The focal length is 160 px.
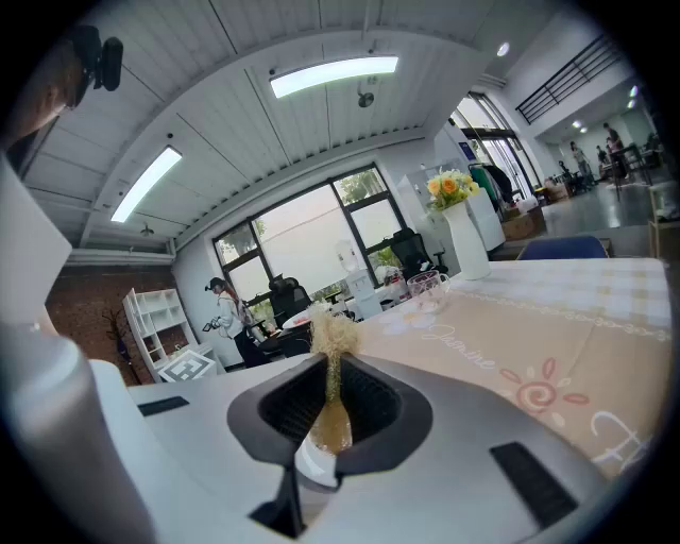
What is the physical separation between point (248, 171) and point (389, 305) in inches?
116.14

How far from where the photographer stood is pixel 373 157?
2555mm

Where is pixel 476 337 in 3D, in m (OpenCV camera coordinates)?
(0.236, 0.103, 0.208)

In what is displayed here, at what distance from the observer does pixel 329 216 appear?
2.792 meters

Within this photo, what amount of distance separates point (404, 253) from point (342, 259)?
3.106 ft

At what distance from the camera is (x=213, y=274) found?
2522mm

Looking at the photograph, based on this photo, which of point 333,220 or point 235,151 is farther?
point 333,220

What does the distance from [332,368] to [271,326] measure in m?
2.654

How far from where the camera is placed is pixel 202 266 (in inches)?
99.15

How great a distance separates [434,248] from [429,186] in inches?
86.17

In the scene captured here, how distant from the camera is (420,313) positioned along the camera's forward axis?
390 millimetres

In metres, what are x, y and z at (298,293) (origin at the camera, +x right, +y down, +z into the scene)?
(-0.476, 0.231, 2.009)

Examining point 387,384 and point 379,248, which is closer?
point 387,384

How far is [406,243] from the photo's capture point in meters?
2.307

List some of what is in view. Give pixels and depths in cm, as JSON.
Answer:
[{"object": "brush", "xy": [333, 337], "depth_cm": 10.6}]

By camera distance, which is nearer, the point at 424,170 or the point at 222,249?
the point at 424,170

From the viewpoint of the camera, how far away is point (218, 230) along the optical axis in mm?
2594

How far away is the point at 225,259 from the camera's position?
281.5 cm
